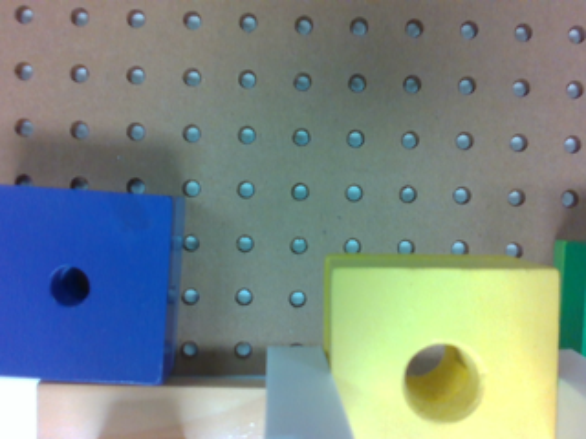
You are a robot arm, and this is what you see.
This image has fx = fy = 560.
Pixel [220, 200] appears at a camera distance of 261 mm.
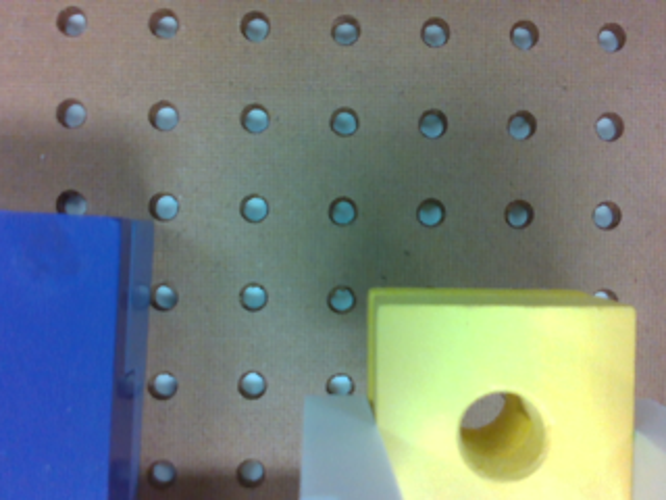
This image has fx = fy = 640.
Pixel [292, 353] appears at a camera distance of 183 mm.
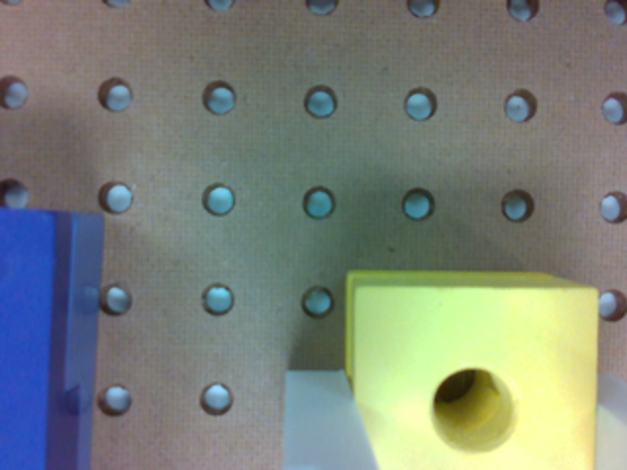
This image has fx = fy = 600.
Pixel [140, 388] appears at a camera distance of 152 mm.
